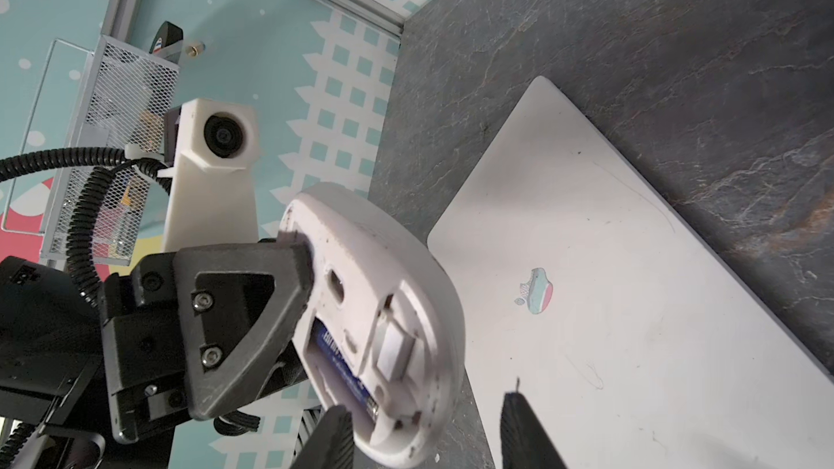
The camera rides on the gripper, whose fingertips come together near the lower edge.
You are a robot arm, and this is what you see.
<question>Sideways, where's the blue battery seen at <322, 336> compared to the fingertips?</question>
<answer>1.4 in left</answer>
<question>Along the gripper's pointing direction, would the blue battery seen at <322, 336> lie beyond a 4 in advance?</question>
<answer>No</answer>
